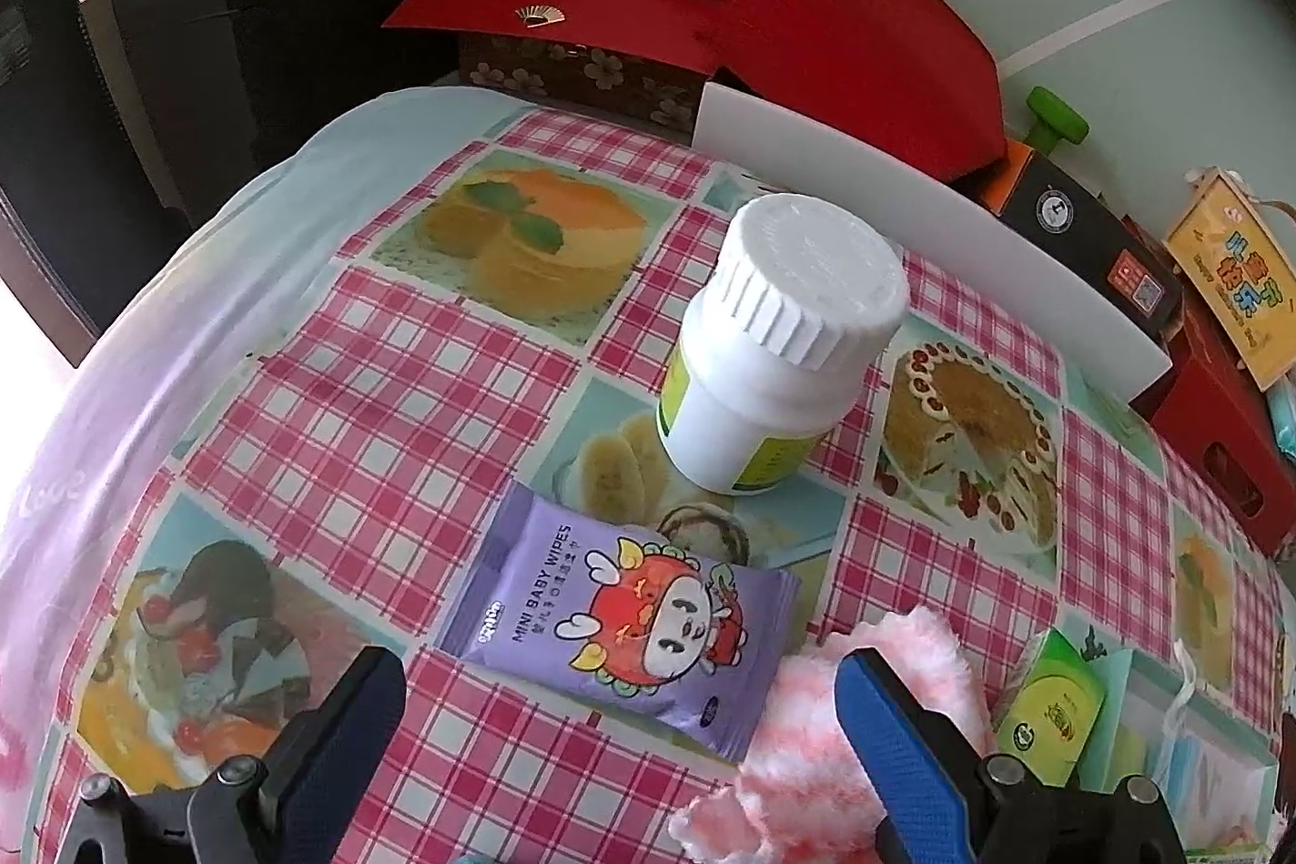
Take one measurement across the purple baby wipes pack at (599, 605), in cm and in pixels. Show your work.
True span: about 10.1 cm
Edge pixels: (475, 559), (775, 672)
Span in pixels = sqrt((775 - 475)^2 + (672 - 559)^2) = 321 px
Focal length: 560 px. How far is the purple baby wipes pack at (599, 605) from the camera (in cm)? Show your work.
Depth = focal length * true span / span in pixels = 560 * 10.1 / 321 = 17.6 cm
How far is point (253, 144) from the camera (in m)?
0.412
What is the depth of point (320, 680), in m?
0.159
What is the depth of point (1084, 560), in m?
0.210
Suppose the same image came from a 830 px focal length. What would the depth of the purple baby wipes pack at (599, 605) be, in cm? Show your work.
Depth = focal length * true span / span in pixels = 830 * 10.1 / 321 = 26.1 cm
